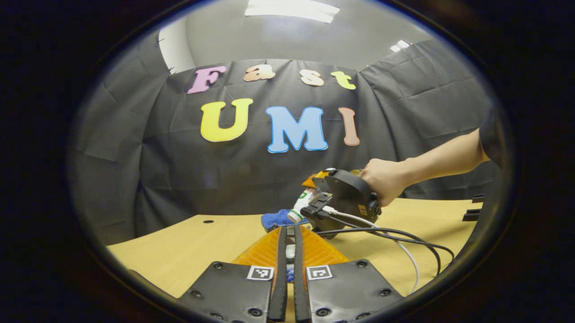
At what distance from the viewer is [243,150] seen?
0.77 metres

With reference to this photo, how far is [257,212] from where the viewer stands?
76.4 cm

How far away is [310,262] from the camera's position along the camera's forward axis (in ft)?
0.24

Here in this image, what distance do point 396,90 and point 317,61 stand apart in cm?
81.4

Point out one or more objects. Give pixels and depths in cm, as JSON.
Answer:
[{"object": "wooden table", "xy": [188, 250], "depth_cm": 26.5}]

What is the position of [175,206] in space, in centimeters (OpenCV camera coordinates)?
(-71.5, 29.5, 65.0)

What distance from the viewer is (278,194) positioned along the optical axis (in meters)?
0.79

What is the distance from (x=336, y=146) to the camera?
887 millimetres

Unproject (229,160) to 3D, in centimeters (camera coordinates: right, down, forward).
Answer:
(-33.7, -2.8, 75.3)

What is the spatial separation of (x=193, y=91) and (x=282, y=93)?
0.67 metres

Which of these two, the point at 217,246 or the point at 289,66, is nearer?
the point at 217,246

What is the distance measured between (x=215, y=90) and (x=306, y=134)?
0.72m

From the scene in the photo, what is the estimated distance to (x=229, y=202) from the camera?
0.74 m

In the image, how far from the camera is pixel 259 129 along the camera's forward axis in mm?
803

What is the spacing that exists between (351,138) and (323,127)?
214 millimetres

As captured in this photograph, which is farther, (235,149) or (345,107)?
(345,107)

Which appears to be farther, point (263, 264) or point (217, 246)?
point (217, 246)

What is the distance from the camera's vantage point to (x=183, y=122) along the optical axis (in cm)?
70.2
